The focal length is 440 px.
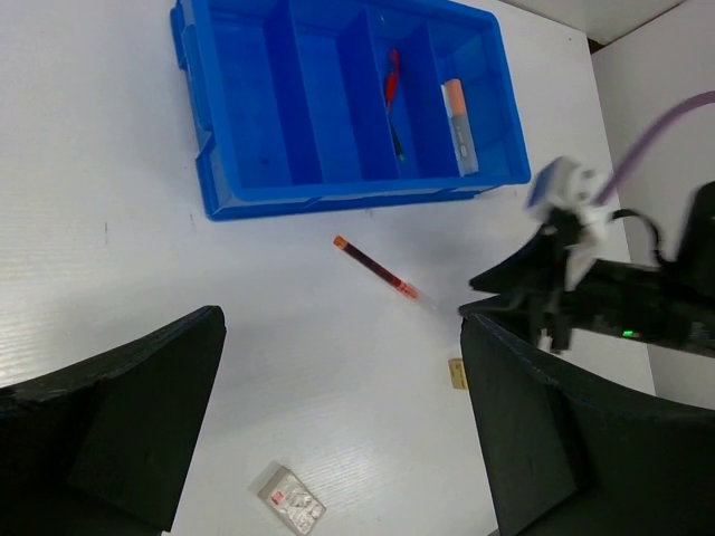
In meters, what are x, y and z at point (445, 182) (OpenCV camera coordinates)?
(0.082, -0.084, 0.411)

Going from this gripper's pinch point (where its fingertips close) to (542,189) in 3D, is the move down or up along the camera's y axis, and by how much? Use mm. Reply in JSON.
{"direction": "up", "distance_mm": 70}

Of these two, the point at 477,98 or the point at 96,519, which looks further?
the point at 477,98

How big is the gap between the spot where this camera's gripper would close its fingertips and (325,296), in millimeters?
276

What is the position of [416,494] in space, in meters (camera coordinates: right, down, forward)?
(0.061, 0.231, 0.453)

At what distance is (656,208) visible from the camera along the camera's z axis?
0.768m

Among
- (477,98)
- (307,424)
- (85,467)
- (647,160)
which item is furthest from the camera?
(647,160)

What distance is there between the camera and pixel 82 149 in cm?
32.7

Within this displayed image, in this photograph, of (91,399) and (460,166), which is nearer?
(91,399)

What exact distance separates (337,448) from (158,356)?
0.341m

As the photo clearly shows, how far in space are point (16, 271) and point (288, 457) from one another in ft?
0.830

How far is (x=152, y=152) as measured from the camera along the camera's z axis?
1.162 feet

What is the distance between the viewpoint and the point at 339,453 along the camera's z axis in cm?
41.1

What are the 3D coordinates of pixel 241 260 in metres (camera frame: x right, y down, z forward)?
(-0.101, -0.010, 0.384)

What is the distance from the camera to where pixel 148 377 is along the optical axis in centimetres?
9.9

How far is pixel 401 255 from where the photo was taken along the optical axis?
48.2 centimetres

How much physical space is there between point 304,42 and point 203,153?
179 millimetres

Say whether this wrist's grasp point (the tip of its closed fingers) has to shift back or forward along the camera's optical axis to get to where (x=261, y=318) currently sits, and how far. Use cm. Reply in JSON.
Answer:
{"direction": "forward", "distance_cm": 23.7}

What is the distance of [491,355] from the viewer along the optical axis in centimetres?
11.7

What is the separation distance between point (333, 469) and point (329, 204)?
0.249 metres

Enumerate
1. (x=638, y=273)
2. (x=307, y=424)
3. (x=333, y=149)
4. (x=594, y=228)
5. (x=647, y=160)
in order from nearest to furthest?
(x=594, y=228) < (x=638, y=273) < (x=307, y=424) < (x=333, y=149) < (x=647, y=160)

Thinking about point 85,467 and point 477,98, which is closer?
point 85,467

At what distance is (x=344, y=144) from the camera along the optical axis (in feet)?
1.489

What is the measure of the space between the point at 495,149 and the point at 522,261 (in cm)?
20.1

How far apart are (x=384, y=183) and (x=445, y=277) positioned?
18.1cm

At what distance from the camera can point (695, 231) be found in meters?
0.256

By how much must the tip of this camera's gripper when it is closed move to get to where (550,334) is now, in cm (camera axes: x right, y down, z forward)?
(15.6, 3.2, 19.2)
